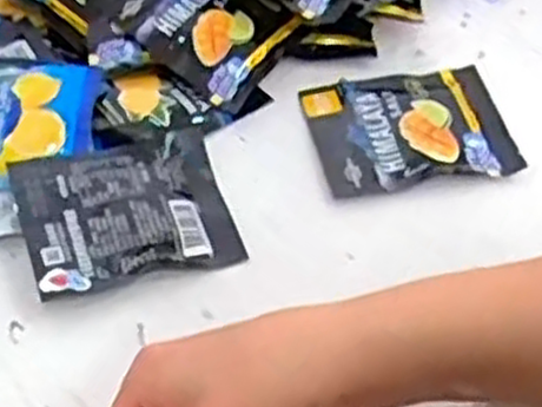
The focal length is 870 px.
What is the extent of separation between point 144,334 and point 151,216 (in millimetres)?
64

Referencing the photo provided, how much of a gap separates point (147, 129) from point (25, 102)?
7.0 centimetres

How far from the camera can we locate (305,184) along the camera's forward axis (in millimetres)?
481

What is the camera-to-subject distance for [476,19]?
0.584 m

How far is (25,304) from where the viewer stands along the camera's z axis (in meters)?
0.421

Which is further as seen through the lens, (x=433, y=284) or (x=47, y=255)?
(x=47, y=255)

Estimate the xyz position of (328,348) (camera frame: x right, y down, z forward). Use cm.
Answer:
(1.9, 4.9, 29.7)

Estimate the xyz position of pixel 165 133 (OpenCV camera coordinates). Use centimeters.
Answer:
(-5.9, -3.9, 48.9)

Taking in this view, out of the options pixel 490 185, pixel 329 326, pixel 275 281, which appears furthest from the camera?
pixel 490 185

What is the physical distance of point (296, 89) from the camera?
0.531 metres

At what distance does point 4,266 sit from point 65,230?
36mm

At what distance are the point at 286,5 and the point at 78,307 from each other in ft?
0.752

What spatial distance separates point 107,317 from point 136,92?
0.147 m

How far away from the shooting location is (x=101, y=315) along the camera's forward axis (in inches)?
16.50

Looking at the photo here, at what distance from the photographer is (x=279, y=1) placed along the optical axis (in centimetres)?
53.4

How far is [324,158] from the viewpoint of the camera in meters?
0.495

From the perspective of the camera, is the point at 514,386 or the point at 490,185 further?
the point at 490,185

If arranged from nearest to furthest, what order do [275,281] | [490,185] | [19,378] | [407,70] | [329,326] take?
[329,326]
[19,378]
[275,281]
[490,185]
[407,70]

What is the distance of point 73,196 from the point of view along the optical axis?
0.451m

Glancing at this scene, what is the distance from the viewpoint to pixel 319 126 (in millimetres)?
511

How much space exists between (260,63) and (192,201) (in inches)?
4.51

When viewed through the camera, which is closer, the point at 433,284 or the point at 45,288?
the point at 433,284

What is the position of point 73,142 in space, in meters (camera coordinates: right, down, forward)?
(-0.109, -0.034, 0.476)
